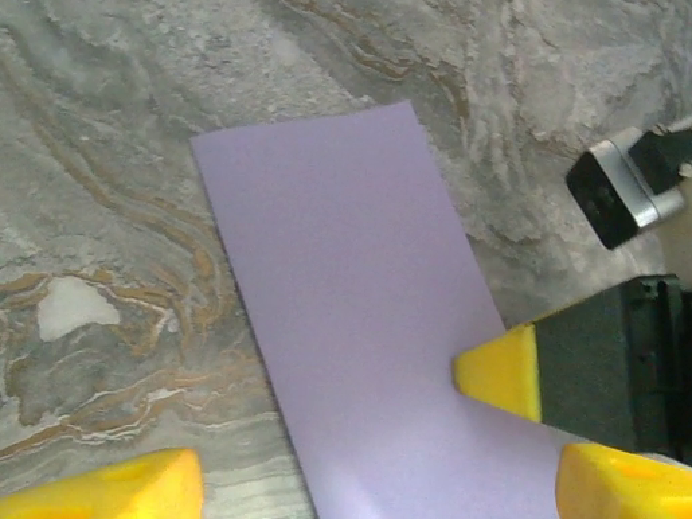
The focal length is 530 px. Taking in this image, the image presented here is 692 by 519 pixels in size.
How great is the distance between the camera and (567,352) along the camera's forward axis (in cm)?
18.2

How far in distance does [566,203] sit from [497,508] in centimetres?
17.3

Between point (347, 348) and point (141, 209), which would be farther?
point (347, 348)

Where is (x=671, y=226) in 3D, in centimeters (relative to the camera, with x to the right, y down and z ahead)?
(13.0, -1.3, 20.4)

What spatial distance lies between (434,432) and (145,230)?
14.1cm

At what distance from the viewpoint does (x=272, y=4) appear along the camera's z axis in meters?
0.217

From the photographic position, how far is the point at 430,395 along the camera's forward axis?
0.225 meters

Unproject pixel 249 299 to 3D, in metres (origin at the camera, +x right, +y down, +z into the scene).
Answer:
(-0.034, 0.014, 0.189)

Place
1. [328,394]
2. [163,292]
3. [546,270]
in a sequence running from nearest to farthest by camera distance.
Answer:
1. [163,292]
2. [328,394]
3. [546,270]

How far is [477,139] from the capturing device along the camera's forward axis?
0.887 feet

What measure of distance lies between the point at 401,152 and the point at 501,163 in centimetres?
6.8

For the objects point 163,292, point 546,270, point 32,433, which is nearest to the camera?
point 32,433

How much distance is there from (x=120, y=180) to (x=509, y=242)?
0.186m

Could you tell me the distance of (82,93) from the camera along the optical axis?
0.173 meters

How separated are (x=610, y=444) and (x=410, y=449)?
0.078 m

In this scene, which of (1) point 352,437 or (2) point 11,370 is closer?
(2) point 11,370

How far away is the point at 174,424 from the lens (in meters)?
0.168

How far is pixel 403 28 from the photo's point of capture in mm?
256

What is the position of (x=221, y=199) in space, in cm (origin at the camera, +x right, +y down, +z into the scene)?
(-4.4, -2.1, 19.1)

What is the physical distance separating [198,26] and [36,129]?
0.230 feet

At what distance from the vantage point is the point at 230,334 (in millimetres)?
184

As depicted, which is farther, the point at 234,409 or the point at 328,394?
the point at 328,394

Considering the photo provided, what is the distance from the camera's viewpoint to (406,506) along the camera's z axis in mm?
209
